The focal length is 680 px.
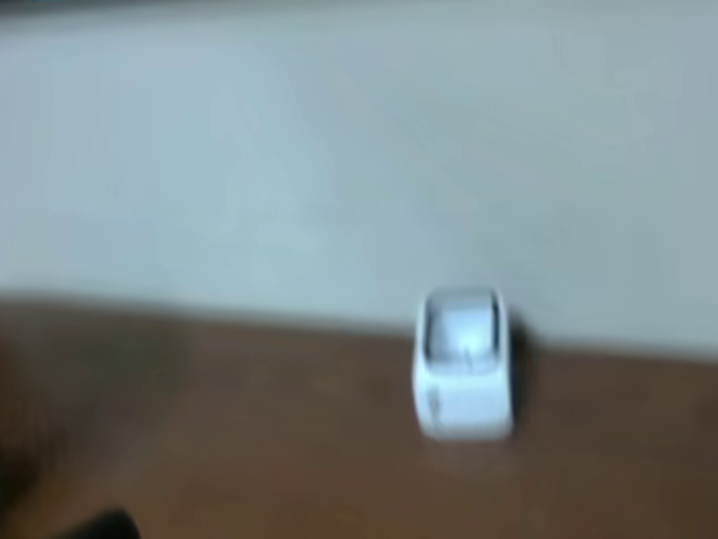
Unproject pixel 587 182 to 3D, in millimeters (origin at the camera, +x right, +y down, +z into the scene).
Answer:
(214, -82, 610)

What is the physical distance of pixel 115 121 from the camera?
82.3 centimetres

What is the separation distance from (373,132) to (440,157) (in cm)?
7.2

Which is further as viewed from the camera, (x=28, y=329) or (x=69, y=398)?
(x=28, y=329)

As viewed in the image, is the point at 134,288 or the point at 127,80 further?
the point at 134,288

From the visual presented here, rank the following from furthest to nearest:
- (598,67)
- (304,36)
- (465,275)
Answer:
(465,275)
(304,36)
(598,67)

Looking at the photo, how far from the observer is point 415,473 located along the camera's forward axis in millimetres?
590

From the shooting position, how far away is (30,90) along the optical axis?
856 millimetres

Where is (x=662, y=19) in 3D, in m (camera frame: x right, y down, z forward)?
(0.243, -0.201, 0.519)

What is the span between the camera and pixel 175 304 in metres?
0.939

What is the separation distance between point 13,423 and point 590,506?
2.012ft

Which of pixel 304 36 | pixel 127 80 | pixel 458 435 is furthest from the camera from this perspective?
pixel 127 80

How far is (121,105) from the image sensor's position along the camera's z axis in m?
0.806

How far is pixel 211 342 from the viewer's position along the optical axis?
2.786 ft

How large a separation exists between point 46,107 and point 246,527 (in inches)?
21.94

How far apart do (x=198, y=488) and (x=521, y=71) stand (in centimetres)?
47.3

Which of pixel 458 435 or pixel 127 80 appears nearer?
pixel 458 435

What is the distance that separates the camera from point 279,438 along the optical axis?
669mm

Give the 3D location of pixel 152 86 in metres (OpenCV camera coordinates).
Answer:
(-0.215, -0.195, 0.776)

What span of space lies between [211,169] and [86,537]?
2.408 ft

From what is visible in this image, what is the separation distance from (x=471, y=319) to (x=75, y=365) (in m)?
0.499

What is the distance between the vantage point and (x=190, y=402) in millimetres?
750

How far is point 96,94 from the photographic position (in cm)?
81.6
